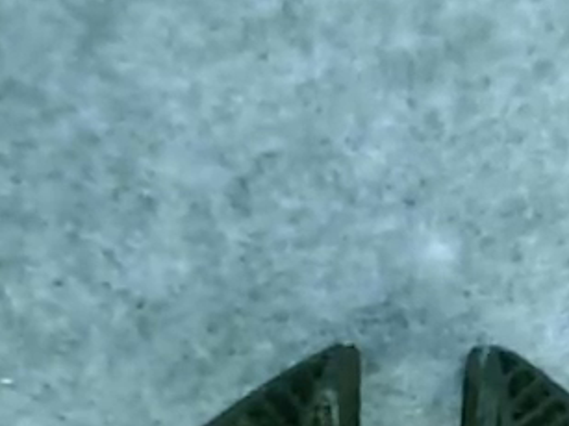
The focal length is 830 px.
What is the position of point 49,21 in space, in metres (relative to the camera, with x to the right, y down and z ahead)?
(-0.028, -0.024, 0.110)

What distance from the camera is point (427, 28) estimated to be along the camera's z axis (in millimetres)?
100

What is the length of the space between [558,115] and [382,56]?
23mm

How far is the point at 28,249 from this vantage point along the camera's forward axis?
0.406 feet

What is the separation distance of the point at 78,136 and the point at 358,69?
3.8 cm

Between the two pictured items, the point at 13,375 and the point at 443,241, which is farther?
the point at 13,375

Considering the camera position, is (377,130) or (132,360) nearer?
(377,130)

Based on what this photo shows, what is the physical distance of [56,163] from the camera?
11.8cm

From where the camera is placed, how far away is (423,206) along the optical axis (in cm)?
11.0

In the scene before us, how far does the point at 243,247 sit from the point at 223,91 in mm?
22

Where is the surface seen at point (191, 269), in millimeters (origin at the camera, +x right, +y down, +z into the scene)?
(-13, 8, 120)

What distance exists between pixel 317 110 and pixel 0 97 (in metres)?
0.041

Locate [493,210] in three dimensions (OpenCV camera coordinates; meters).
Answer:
(0.028, 0.000, 0.109)

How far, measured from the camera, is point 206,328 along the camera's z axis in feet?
0.405

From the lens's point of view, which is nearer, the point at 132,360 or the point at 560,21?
the point at 560,21

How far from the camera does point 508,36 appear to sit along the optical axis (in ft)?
0.324

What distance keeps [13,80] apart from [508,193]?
6.5cm

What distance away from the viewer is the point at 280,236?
0.378 feet

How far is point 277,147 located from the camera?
110mm

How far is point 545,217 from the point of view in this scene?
0.108 metres

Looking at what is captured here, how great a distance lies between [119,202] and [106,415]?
3.6cm
